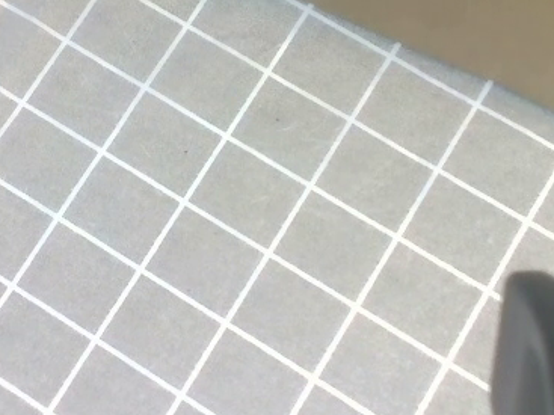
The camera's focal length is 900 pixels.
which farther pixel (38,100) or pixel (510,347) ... pixel (38,100)
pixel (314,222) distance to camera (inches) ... 17
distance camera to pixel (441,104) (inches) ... 18
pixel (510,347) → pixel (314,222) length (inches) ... 13
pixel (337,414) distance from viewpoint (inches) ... 17
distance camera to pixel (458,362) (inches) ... 17
